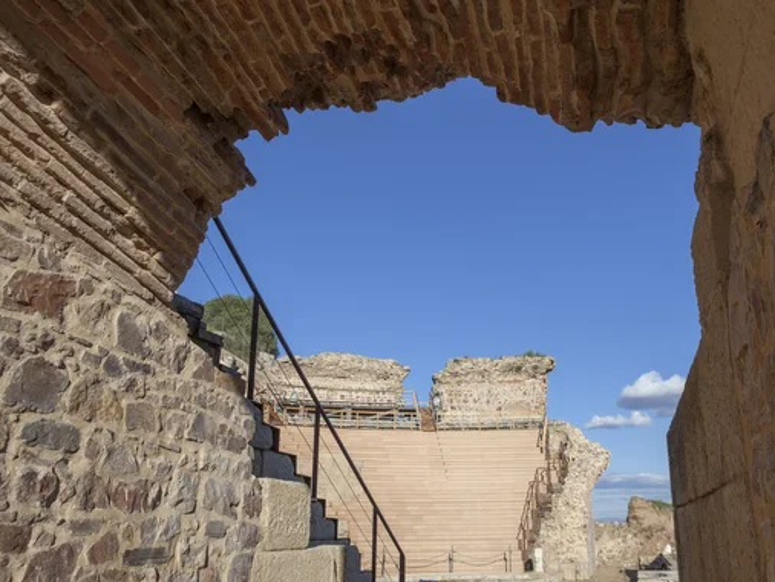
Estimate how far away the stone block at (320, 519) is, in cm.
543.0
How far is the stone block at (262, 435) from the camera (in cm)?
460.2
